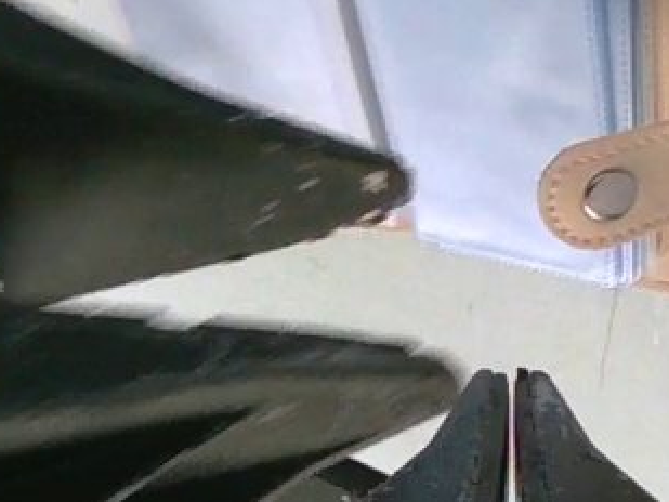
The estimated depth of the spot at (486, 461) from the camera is 101 millimetres.
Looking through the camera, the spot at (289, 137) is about 164 millimetres away.
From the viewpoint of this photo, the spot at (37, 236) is 174 millimetres away.
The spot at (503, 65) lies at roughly 196 millimetres from the camera.
